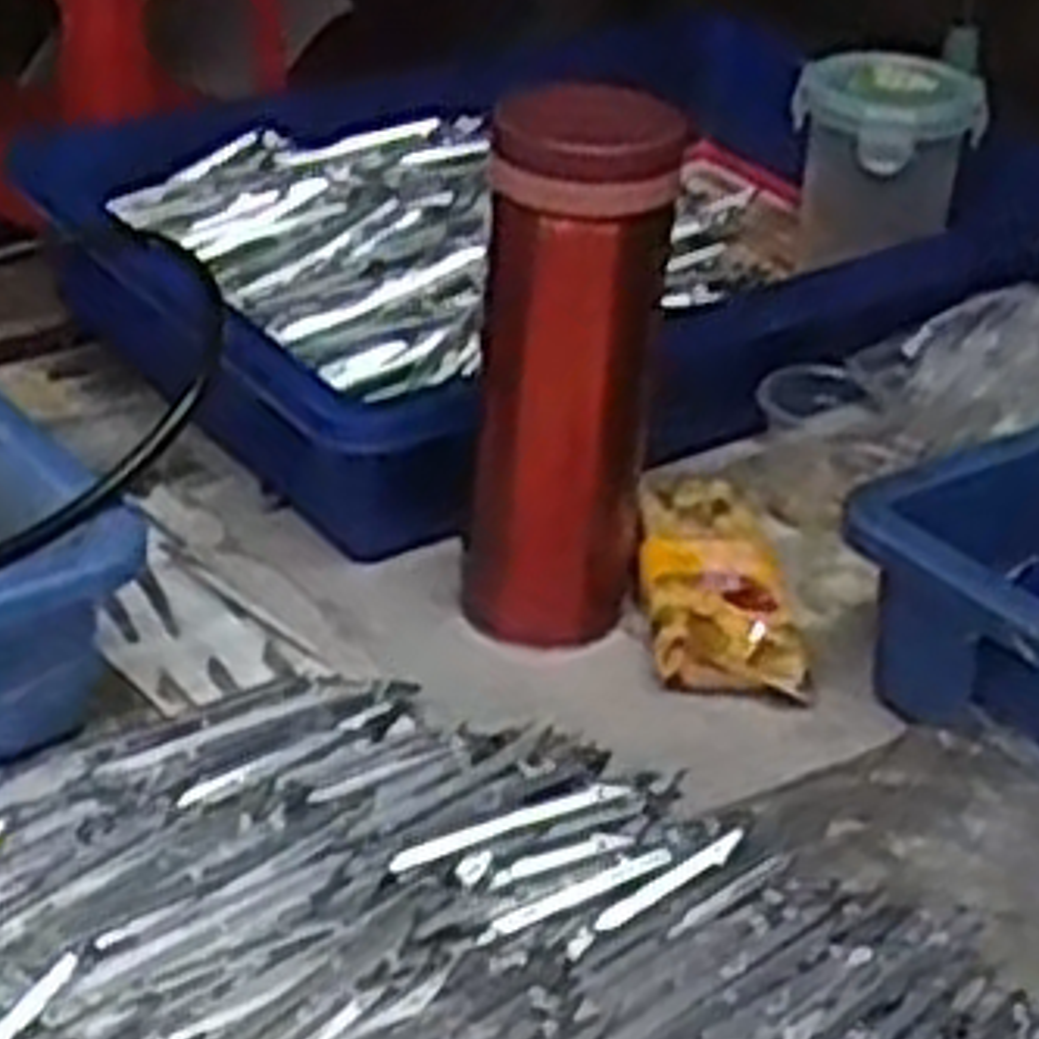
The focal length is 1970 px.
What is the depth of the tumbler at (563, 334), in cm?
66.1
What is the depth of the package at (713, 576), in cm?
71.5
